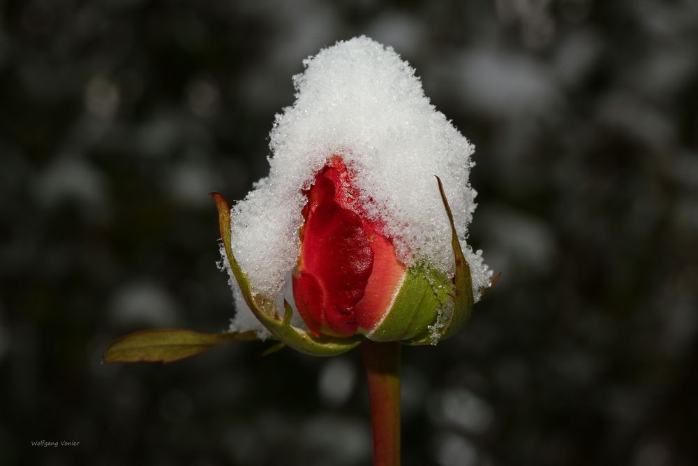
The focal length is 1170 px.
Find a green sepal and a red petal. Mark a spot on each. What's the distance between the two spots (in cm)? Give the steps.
Green sepal: at (457, 295), depth ≈ 17.2 cm
Red petal: at (331, 263), depth ≈ 17.2 cm
Offset in the image plane ≈ 1.9 cm
Depth offset = 17.2 - 17.2 = 0.0 cm
Distance = √(offset in the image plane² + depth offset²) = √(1.9² + 0.0²) = 1.9 cm
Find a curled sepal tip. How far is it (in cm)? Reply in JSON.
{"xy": [269, 308], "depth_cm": 18.0}
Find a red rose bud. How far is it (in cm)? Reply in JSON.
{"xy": [360, 270], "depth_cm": 17.2}
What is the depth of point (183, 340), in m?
0.189
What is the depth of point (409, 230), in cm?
17.5
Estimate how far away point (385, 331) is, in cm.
17.5
